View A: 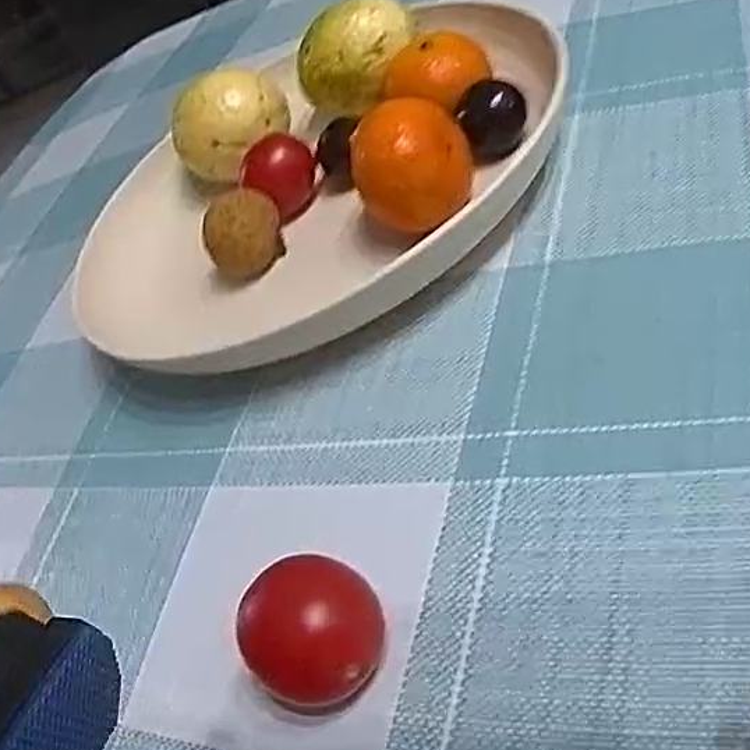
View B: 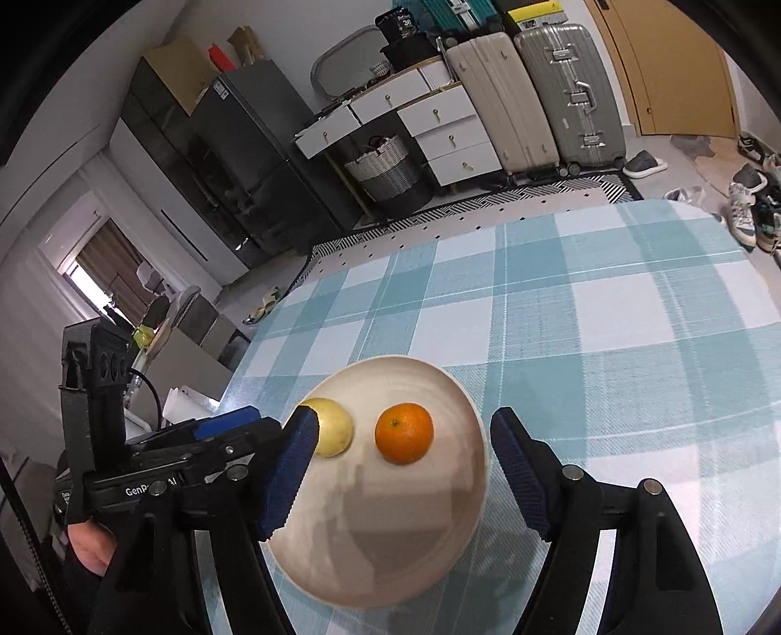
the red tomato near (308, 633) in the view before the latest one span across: 0.033 meters
